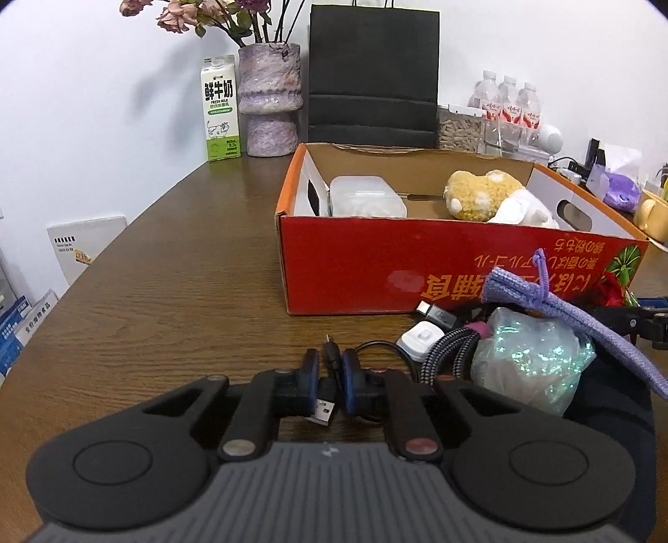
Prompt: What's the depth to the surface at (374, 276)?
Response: 18.7 cm.

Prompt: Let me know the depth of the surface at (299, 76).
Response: 53.3 cm.

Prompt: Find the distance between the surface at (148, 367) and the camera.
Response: 16.8 cm.

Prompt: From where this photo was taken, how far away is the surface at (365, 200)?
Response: 27.3 cm.

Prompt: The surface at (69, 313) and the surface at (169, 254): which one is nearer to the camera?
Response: The surface at (69, 313).

